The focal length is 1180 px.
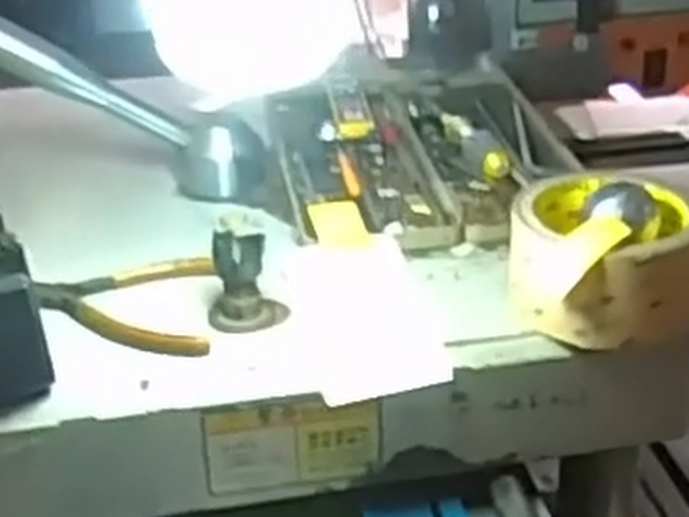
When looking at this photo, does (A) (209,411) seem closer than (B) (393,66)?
Yes

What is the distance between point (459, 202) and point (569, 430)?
152 millimetres

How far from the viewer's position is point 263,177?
0.739m

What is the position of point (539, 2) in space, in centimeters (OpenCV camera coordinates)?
(16.9, -22.1, 102.9)

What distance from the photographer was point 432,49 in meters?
0.925

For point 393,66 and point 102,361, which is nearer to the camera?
point 102,361

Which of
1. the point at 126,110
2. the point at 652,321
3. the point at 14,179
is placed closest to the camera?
the point at 652,321

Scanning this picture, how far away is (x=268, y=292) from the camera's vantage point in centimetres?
61.5

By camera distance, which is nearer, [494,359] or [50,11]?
[494,359]

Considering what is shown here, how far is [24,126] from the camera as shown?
2.957ft

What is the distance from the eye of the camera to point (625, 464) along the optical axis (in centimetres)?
63.7

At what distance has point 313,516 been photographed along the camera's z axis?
23.41 inches

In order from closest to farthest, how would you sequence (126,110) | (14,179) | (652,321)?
(652,321)
(126,110)
(14,179)

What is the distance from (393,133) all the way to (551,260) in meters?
0.232

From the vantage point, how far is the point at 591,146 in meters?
1.045

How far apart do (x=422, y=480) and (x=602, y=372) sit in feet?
0.351

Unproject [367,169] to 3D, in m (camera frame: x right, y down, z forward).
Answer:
(0.014, -0.054, 0.732)

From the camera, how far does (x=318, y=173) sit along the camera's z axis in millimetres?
724

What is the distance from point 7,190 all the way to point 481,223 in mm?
410

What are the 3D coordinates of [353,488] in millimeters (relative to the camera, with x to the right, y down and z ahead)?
(4, 114, 582)

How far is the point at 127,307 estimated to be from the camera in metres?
0.597

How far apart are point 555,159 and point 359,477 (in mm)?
260

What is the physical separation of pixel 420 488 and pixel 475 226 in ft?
0.500
